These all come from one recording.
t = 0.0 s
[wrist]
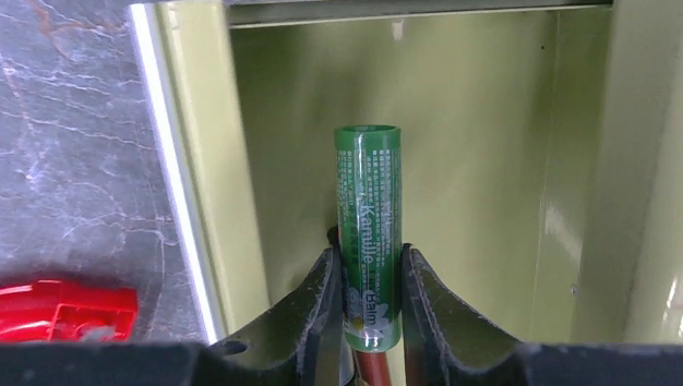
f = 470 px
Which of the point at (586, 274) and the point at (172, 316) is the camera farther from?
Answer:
point at (172, 316)
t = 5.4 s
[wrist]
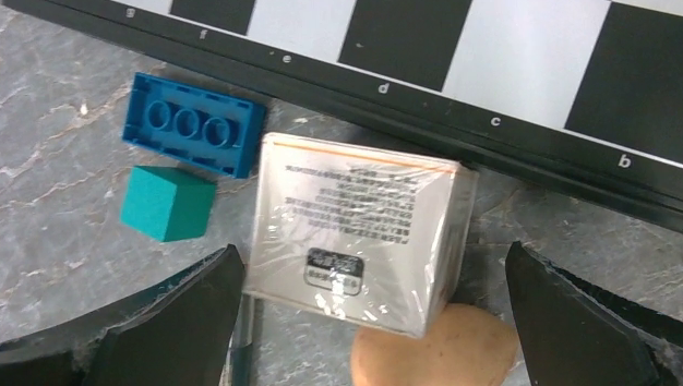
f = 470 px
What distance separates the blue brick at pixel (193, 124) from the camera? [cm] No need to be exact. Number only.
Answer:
21
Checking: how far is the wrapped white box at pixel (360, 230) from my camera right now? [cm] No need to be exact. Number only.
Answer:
13
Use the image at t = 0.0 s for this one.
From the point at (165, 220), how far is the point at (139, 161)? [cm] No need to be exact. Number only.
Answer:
3
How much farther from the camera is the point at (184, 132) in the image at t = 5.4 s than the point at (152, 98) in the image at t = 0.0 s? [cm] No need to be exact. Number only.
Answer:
11
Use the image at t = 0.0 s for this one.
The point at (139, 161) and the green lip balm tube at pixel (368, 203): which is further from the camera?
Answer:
point at (139, 161)
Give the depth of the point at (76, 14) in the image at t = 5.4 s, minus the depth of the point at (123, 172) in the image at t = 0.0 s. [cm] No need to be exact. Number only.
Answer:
-3
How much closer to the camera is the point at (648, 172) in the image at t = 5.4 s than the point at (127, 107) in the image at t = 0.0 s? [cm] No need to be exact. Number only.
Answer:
10
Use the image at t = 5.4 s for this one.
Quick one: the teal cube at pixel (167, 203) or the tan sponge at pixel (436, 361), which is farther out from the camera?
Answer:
teal cube
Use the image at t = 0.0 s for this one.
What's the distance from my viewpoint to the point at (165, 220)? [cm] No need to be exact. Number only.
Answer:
24
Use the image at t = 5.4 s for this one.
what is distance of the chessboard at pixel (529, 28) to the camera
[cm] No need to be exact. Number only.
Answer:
13
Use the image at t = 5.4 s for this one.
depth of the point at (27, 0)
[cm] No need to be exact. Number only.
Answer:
21
